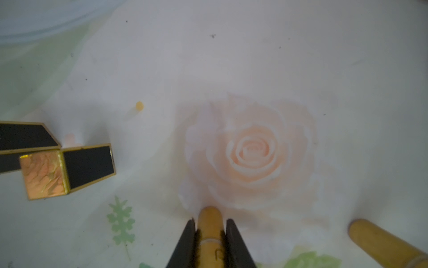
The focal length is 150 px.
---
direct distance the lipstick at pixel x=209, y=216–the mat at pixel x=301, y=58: 0.118 metres
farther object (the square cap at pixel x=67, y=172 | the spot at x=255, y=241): the spot at x=255, y=241
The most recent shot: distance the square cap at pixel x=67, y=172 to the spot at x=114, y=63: 0.074 metres
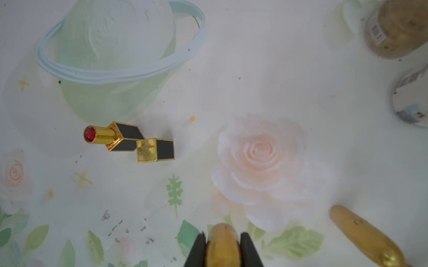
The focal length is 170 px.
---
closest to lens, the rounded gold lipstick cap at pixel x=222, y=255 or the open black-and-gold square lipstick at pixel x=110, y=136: the rounded gold lipstick cap
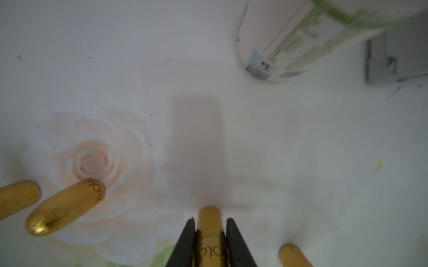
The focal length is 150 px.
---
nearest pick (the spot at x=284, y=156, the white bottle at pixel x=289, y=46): the white bottle at pixel x=289, y=46
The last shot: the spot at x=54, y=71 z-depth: 0.102 metres
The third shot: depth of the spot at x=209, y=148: 0.109 metres
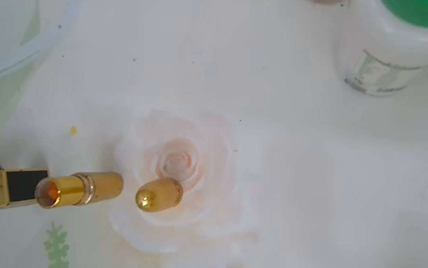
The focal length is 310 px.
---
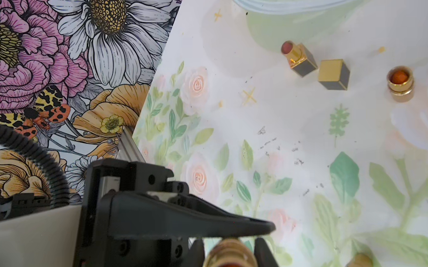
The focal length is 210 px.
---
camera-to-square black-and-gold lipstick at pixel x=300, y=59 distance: 0.248 metres
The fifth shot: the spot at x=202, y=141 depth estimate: 0.417 metres
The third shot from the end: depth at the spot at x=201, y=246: 0.075 metres
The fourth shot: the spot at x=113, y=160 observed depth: 0.240 metres
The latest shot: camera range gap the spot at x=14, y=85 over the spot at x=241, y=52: 0.108 metres
